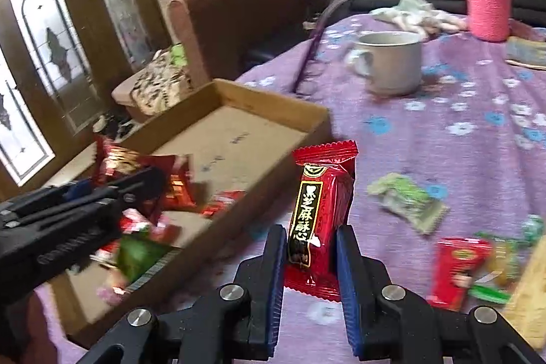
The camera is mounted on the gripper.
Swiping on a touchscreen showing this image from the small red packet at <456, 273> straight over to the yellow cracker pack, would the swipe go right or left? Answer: right
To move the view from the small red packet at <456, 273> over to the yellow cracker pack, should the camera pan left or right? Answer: right
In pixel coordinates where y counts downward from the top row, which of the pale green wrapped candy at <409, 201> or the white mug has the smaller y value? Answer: the white mug
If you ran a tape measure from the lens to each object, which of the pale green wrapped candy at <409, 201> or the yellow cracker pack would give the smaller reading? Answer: the yellow cracker pack
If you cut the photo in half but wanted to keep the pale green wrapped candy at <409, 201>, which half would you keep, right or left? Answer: right
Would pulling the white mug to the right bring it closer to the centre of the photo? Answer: no
